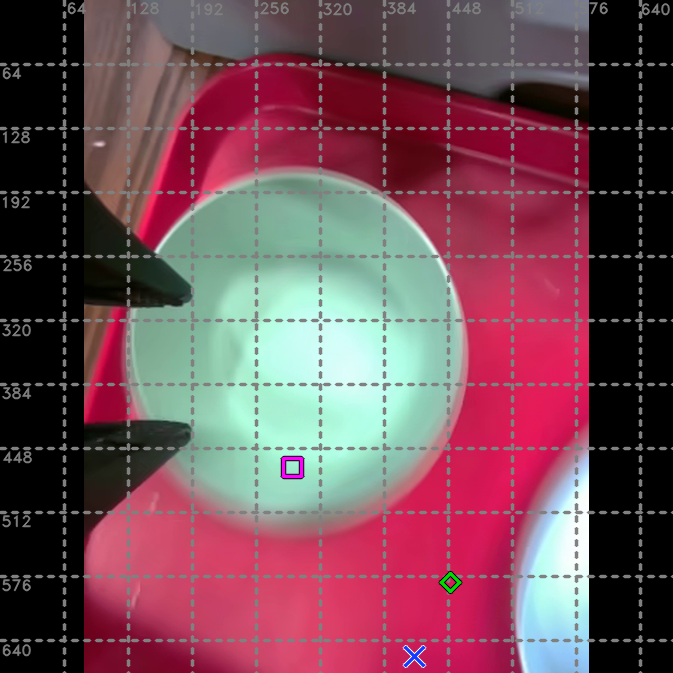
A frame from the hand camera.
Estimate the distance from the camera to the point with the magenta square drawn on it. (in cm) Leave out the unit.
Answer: 20.7
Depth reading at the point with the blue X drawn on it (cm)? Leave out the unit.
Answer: 19.5
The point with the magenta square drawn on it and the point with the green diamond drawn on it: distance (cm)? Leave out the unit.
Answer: 8.7
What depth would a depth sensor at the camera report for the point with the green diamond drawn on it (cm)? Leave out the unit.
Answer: 19.4
